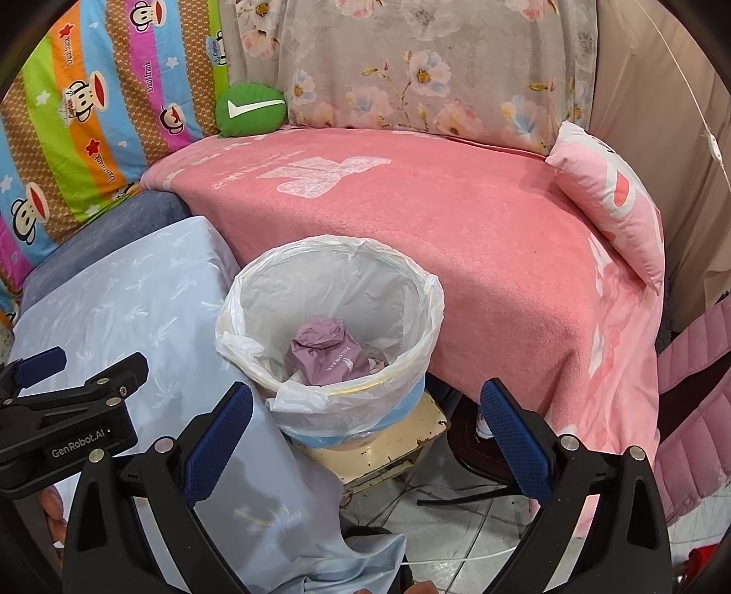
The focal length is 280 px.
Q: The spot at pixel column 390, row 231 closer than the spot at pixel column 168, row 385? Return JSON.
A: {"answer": false}
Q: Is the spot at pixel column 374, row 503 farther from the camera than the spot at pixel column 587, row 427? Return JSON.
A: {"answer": true}
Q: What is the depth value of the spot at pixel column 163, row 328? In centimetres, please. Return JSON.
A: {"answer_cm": 29.7}
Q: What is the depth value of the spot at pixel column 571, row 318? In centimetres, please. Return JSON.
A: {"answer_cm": 26.9}
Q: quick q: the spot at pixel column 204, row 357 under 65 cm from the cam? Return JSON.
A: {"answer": true}
